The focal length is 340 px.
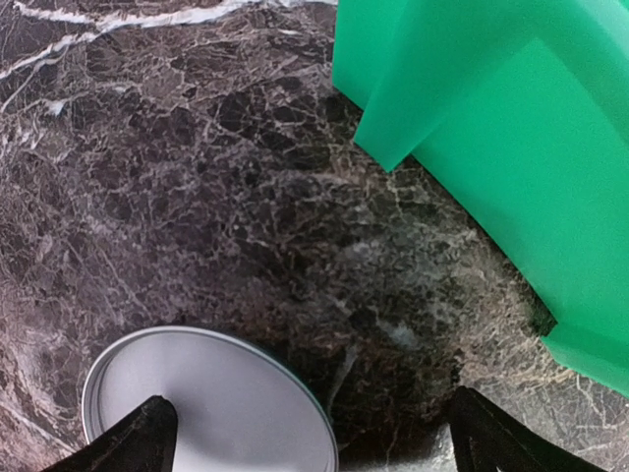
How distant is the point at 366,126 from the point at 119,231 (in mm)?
82

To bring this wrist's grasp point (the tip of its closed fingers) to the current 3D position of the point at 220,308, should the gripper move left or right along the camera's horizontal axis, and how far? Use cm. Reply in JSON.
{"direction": "left", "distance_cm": 2.8}

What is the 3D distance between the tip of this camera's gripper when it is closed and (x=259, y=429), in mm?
18

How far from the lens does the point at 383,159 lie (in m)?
0.089

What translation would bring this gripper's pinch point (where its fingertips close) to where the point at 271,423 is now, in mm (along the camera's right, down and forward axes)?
(-13, 3, 0)

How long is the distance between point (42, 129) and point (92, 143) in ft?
0.100

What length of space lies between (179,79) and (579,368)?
0.528 feet

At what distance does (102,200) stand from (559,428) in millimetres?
193

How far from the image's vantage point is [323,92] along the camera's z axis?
3.90 inches

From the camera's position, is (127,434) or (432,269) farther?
(432,269)

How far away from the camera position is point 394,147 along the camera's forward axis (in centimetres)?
7.8

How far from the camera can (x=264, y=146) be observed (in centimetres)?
9.9

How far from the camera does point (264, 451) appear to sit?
0.093 metres

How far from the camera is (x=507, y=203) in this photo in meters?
0.070

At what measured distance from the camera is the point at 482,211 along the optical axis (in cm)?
8.6

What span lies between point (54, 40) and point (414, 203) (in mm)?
163

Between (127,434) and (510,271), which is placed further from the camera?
(510,271)

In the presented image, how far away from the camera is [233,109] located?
0.326 ft

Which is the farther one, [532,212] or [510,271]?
[510,271]

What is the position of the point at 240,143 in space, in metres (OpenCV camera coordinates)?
(-0.020, -0.029, 0.099)

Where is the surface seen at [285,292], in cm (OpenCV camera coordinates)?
(-0.6, 1.6, 9.7)

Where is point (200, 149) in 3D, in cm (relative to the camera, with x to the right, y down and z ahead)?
(-3.3, -2.7, 9.9)

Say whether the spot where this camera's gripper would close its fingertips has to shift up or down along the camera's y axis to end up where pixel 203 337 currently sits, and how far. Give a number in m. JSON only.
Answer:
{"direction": "up", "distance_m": 0.024}

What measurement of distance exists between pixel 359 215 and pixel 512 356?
72mm

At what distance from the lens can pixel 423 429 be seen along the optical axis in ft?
0.312
